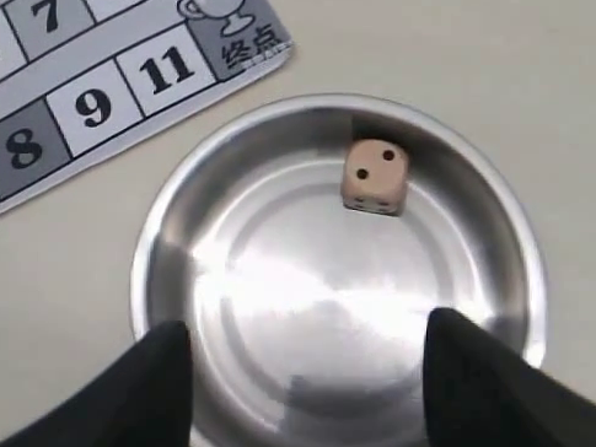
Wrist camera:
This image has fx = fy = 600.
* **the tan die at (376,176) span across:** 30 millimeters.
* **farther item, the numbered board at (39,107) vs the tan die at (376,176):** The numbered board.
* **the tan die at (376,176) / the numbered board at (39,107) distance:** 199 millimeters.
